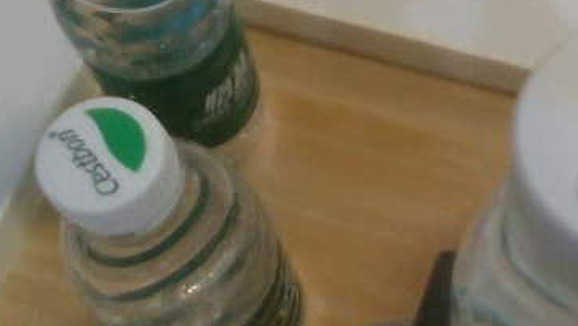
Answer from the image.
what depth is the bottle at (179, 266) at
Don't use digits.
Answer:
Twenty-seven centimetres
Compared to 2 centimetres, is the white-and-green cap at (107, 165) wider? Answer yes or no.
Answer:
Yes
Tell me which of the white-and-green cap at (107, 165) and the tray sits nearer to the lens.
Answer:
The white-and-green cap
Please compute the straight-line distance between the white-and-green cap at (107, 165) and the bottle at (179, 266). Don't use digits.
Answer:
Four centimetres
